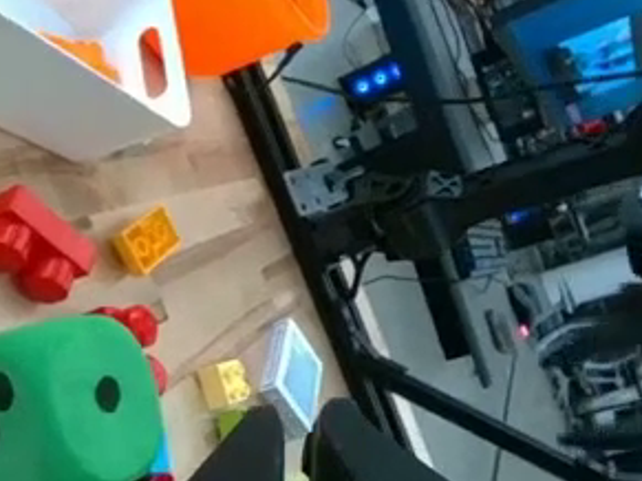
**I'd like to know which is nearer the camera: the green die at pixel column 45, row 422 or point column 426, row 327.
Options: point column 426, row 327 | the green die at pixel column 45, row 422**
the green die at pixel column 45, row 422

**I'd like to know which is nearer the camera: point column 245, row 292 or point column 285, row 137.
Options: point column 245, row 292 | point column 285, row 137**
point column 245, row 292

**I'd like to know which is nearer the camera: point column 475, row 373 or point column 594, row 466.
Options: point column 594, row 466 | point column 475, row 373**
point column 594, row 466

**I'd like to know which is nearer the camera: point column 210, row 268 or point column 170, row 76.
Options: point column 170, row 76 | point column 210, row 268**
point column 170, row 76

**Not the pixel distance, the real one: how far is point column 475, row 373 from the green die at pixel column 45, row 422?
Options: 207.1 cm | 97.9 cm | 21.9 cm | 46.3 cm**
97.9 cm

